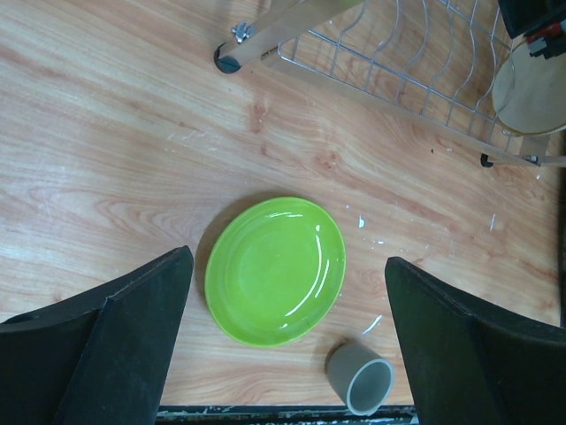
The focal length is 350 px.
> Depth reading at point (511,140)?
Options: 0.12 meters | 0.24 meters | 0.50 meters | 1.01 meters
0.50 meters
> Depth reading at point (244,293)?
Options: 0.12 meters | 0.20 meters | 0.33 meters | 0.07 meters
0.33 meters
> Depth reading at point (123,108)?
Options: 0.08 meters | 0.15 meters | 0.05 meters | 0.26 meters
0.26 meters
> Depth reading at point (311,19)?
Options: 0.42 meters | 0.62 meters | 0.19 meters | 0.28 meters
0.19 meters
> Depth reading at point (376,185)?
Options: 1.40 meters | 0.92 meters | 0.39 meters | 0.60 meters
0.39 meters
